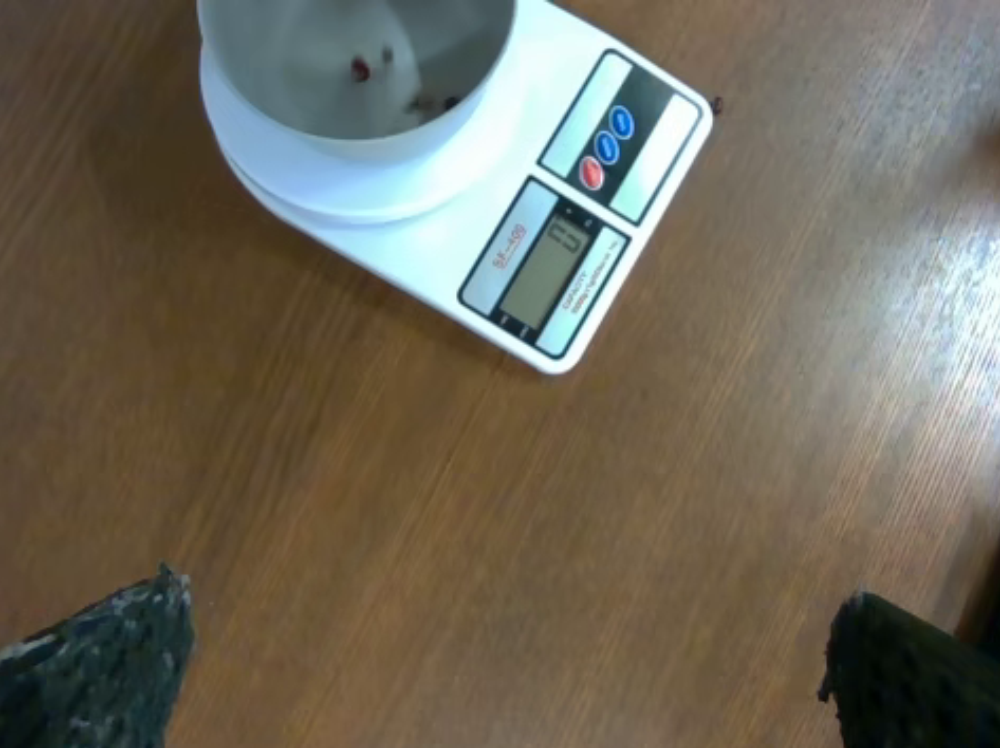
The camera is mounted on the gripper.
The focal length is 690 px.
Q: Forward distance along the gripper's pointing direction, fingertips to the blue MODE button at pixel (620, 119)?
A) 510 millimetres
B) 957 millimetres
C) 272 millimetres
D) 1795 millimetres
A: C)
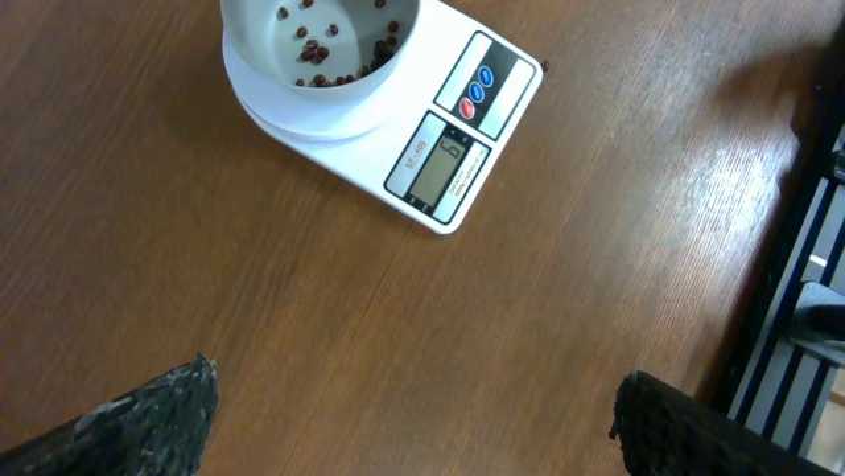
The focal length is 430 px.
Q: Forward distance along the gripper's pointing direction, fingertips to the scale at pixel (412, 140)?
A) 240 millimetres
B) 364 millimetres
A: A)
